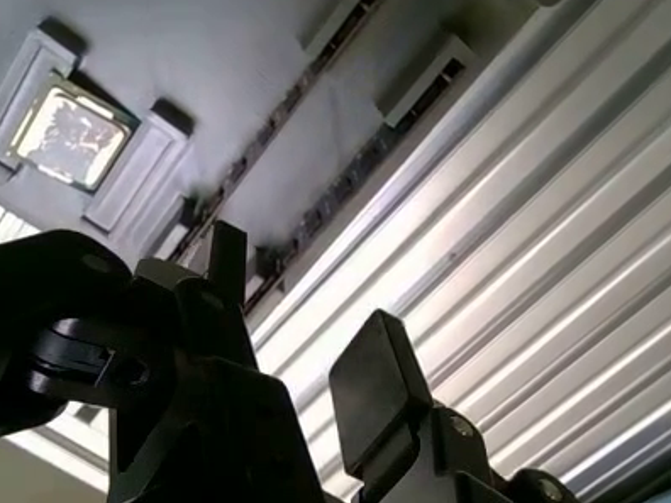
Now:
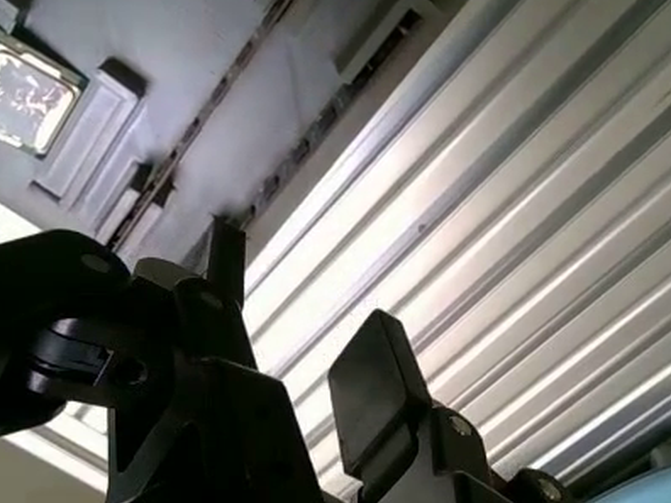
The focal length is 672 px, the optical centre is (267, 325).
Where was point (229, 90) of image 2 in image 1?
[278, 133]
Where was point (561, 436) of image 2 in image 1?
[584, 454]
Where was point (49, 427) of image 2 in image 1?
[87, 447]
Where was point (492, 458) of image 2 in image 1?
hidden
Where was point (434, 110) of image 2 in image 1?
[469, 148]
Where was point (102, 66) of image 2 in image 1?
[153, 108]
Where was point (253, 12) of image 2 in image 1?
[301, 60]
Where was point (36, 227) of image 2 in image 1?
hidden
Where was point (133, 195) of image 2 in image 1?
[182, 230]
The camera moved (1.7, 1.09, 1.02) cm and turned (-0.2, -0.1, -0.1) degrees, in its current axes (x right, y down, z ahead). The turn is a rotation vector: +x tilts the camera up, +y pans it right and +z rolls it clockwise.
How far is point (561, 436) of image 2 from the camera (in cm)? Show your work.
In image 1: (584, 454)
Lens distortion: small
Without the rotation = (584, 454) rotated by (0.2, 0.1, 0.1) degrees = (585, 452)
Shift in x = 585 − 561 = 24 px
Pixels from centre = 585 − 267 = 318 px
Depth = (focal length × move right − pixels from centre × move ahead) ÷ shift = (672 × 1.7 − 318 × 1.02) ÷ 24 = (1142.4 − 324.36) ÷ 24 = 818.04 ÷ 24 = 34.1 cm
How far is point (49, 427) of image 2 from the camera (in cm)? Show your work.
In image 1: (87, 447)
Lens distortion: small
Without the rotation = (87, 447) rotated by (0.2, 0.1, 0.1) degrees = (88, 444)
Shift in x = 88 − 49 = 39 px
Pixels from centre = 88 − 267 = -179 px
Depth = (focal length × move right − pixels from centre × move ahead) ÷ shift = (672 × 1.7 − (-179) × 1.02) ÷ 39 = (1142.4 − (-182.58)) ÷ 39 = 1324.98 ÷ 39 = 34.0 cm
